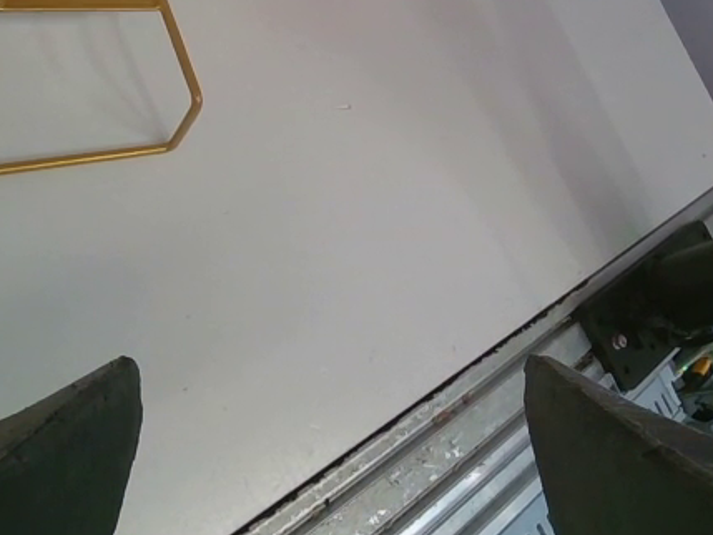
Range to the surface at [394, 161]?
(1) 68cm (2) 42cm (3) 111cm (4) 181cm
2
is the surface at [459, 233] nearer to camera compared to the surface at [27, 471]
(1) No (2) Yes
1
What's the distance from my viewpoint to the surface at [466, 474]?
(1) 79cm (2) 37cm (3) 349cm (4) 166cm
2
So how far away from us is the surface at [426, 404] in this picture?
(1) 37cm (2) 69cm
1
Compute the norm of the vector from the surface at [27, 471] to the surface at [92, 507]. No need to be exact.
3cm.
what depth is the surface at [575, 240] at
(1) 30cm (2) 49cm
2
Judging from the image, how far is the surface at [459, 233] from the surface at [466, 474]?
(1) 8cm (2) 15cm
2
How far is it from the surface at [575, 240] over to the surface at [426, 404]?
(1) 20cm (2) 41cm (3) 10cm
1
